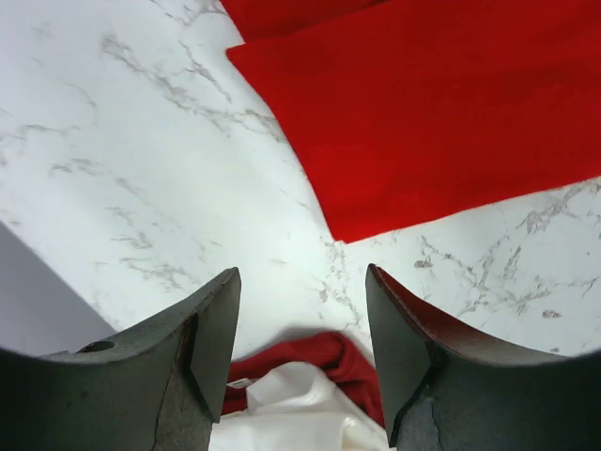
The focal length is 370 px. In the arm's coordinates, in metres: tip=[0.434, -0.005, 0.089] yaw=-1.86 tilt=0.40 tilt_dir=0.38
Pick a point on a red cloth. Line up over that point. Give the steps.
Red cloth: pixel (420, 110)
Going straight down, the gripper lands at: (334, 193)
Gap right in the image ≈ 0.039 m
Gap up in the image ≈ 0.049 m
Image right, in the arm's axes = (cos(yaw), sin(yaw)) = (cos(-1.86), sin(-1.86)) = (-0.285, -0.958)
Image up, in the arm's axes = (-sin(yaw), cos(yaw)) = (0.958, -0.285)
Move = gap right × image right + gap up × image up = 0.039 × (-0.285, -0.958) + 0.049 × (0.958, -0.285) = (0.036, -0.051) m
New position = tip + move = (0.434, -0.005) + (0.036, -0.051) = (0.470, -0.056) m
Distance to move = √(0.036² + (-0.051)²) = 0.062 m
Lined up before the move (within 0.02 m)? 0.062 ≥ 0.02, so no
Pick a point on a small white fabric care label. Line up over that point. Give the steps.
Small white fabric care label: pixel (242, 382)
Going straight down, the gripper lands at: (334, 193)
Gap right in the image ≈ -0.073 m
Gap up in the image ≈ -0.189 m
Image right, in the arm's axes = (cos(yaw), sin(yaw)) = (cos(-1.86), sin(-1.86)) = (-0.285, -0.958)
Image up, in the arm's axes = (-sin(yaw), cos(yaw)) = (0.958, -0.285)
Move = gap right × image right + gap up × image up = -0.073 × (-0.285, -0.958) + (-0.189) × (0.958, -0.285) = (-0.160, 0.124) m
New position = tip + move = (0.434, -0.005) + (-0.160, 0.124) = (0.274, 0.119) m
Distance to move = √((-0.160)² + 0.124²) = 0.202 m
Lined up before the move (within 0.02 m)? 0.202 ≥ 0.02, so no
